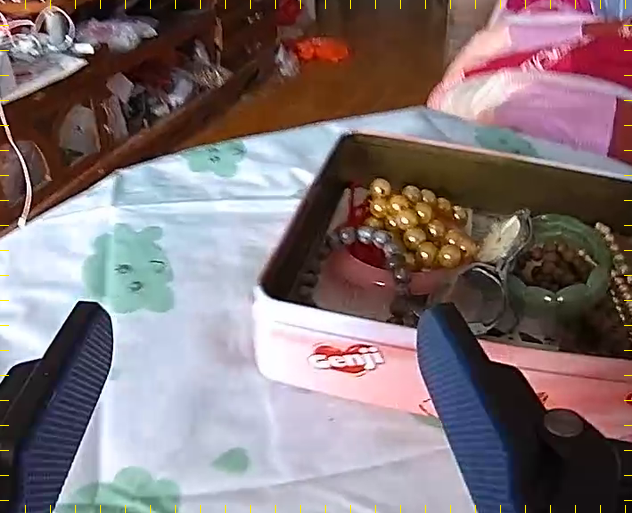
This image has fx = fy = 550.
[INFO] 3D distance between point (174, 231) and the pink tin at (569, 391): 21.7 centimetres.
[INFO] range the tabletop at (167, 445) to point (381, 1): 352.6 centimetres.
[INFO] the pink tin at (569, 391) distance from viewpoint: 19.2 centimetres.
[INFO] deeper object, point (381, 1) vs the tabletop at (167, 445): Point (381, 1).
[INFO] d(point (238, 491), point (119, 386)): 7.1 centimetres.
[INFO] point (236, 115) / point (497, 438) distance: 181.3 centimetres.
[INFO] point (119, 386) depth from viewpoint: 22.3 centimetres.
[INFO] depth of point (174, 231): 29.9 centimetres.
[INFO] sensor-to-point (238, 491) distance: 19.1 centimetres.
